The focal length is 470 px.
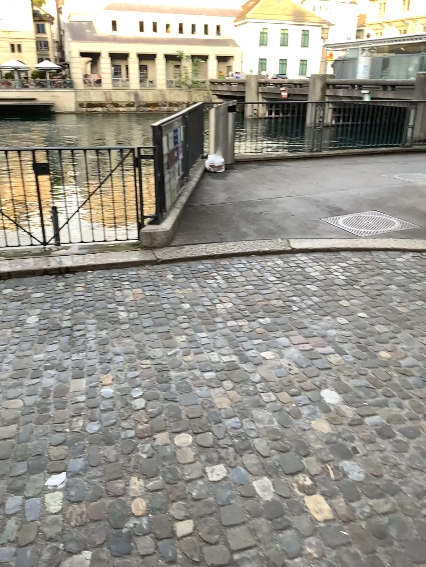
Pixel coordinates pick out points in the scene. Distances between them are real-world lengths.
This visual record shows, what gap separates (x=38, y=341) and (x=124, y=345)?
1.94 ft

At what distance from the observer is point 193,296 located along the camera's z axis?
3846 millimetres

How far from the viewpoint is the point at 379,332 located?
3.19 metres

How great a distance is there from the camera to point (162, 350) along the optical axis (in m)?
3.02

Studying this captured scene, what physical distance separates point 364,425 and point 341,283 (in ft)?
6.35

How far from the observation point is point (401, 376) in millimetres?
2674

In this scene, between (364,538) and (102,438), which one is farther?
(102,438)

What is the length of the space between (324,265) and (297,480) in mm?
2813

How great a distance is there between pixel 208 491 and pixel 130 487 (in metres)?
0.32

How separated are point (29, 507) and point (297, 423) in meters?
1.23

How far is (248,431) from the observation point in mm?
2250

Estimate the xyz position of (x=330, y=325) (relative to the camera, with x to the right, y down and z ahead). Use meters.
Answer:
(0.81, 0.30, 3.30)

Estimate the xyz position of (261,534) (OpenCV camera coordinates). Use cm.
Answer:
(17, 91, 171)

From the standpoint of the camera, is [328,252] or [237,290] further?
[328,252]

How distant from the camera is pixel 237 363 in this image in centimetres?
285

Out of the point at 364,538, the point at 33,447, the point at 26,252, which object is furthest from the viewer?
the point at 26,252

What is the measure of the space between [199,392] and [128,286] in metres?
1.75

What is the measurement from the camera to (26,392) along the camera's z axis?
2580 mm

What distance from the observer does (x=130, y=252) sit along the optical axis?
4.86 metres

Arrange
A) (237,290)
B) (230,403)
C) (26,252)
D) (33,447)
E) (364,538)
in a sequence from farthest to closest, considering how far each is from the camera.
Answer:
(26,252) > (237,290) > (230,403) > (33,447) > (364,538)

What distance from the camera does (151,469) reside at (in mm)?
2029

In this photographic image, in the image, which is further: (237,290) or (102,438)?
(237,290)

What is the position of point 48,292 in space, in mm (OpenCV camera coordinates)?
(-1383, 88, 3969)
